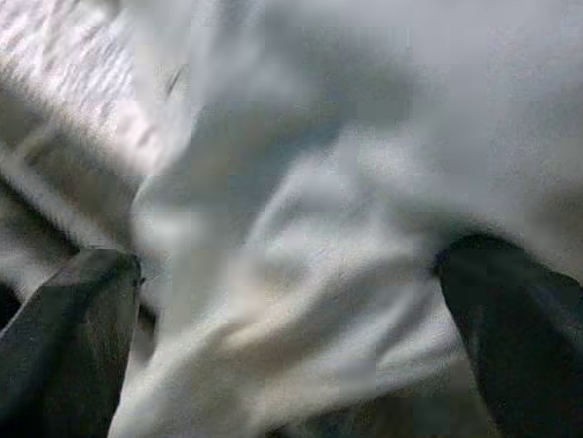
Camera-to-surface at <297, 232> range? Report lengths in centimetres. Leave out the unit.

10.7

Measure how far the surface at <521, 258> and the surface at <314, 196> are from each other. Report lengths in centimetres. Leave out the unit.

4.2

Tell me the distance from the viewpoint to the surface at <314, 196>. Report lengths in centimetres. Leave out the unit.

10.3

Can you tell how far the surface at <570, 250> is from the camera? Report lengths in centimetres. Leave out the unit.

8.7

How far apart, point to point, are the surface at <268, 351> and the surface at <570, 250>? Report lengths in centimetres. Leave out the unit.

6.8

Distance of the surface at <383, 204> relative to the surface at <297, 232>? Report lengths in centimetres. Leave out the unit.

2.2

